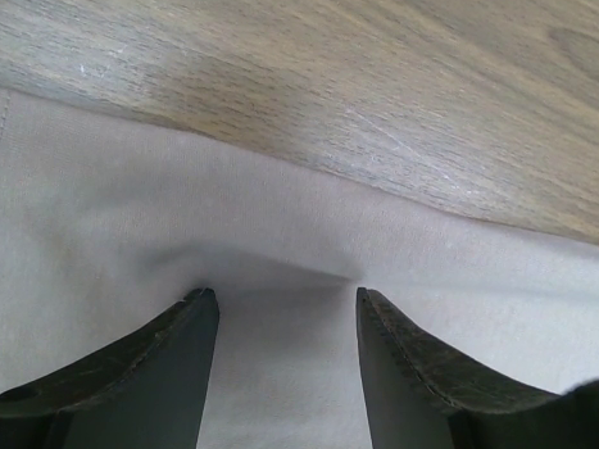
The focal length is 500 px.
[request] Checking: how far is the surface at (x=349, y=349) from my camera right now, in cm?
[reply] 16.4
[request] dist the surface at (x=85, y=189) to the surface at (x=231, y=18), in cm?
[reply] 6.1
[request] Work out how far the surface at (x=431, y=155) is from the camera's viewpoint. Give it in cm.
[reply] 16.0
